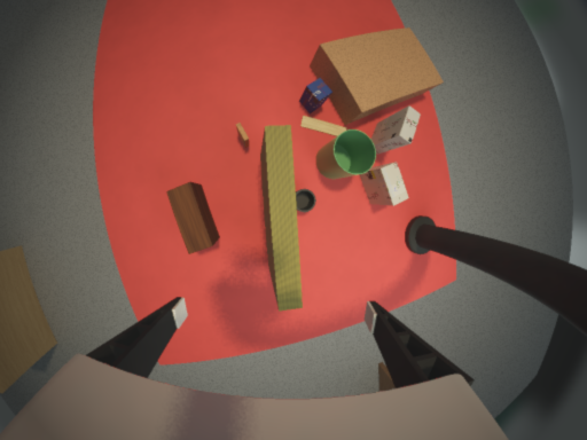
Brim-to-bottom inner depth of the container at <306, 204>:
0.034 metres
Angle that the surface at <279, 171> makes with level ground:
0°
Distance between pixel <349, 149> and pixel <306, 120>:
0.100 metres
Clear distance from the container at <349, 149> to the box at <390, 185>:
0.023 metres
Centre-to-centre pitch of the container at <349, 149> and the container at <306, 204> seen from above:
0.102 metres
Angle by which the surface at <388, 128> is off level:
90°
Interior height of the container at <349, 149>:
0.102 metres
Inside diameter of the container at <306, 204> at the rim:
0.035 metres
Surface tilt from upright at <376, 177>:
0°
